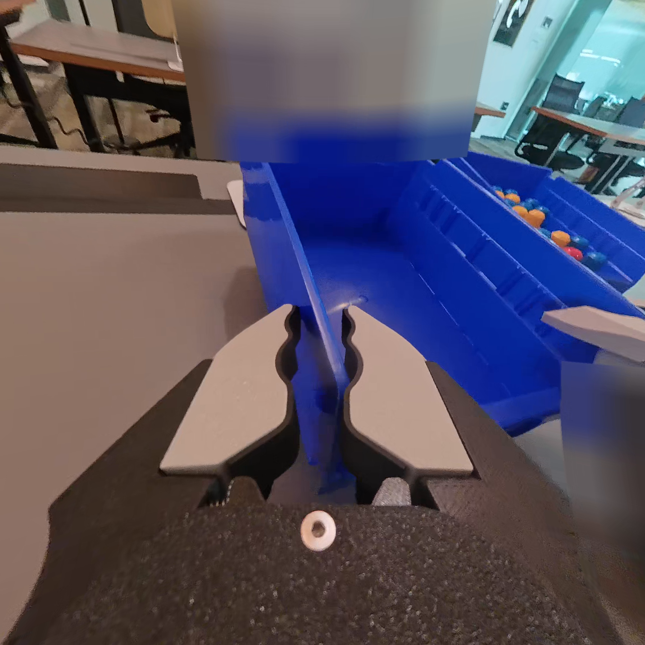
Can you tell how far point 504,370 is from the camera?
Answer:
It's roughly 0.245 metres from the lens.
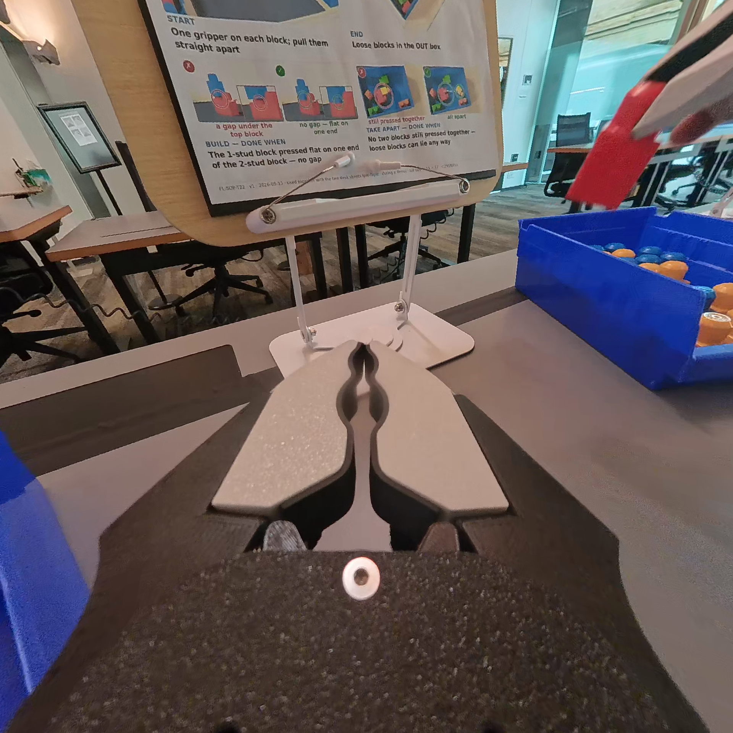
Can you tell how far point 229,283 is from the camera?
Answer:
It's roughly 2.144 metres from the lens.
